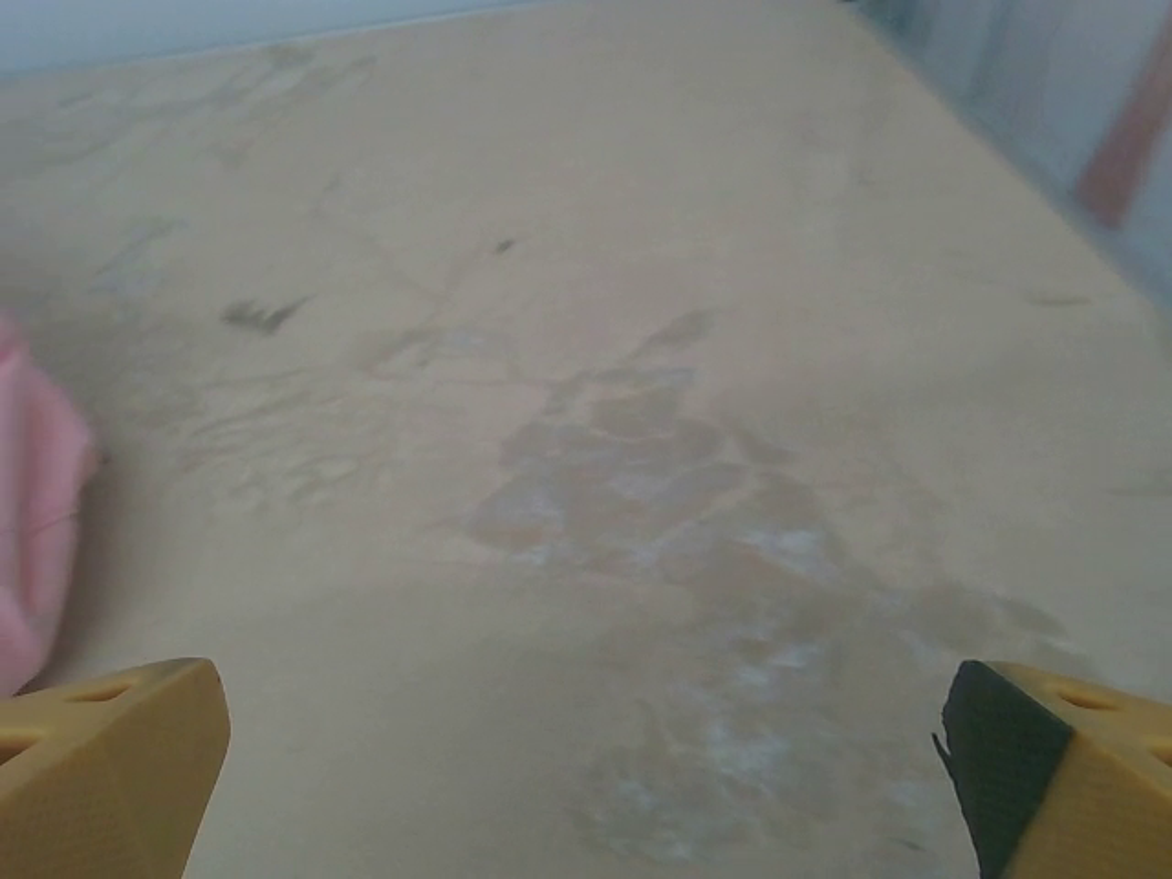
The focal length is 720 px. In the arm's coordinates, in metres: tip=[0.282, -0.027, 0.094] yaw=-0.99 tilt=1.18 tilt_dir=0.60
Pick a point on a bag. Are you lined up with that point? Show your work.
Bag: pixel (28, 531)
Going straight down, the gripper lands at: (611, 839)
Error right in the image ≈ -0.149 m
Error up in the image ≈ 0.066 m
Image right, in the arm's axes = (cos(yaw), sin(yaw)) = (cos(-0.99), sin(-0.99)) = (0.549, -0.836)
Image up, in the arm's axes = (-sin(yaw), cos(yaw)) = (0.836, 0.549)
Move = error right · image right + error up · image up = -0.149 · (0.549, -0.836) + 0.066 · (0.836, 0.549) = (-0.027, 0.161) m
Goal = tip + move = (0.282, -0.027) + (-0.027, 0.161) = (0.255, 0.134) m
Distance to move = √((-0.027)² + 0.161²) = 0.163 m
Lined up (within 0.02 m)? 0.163 ≥ 0.02, so no
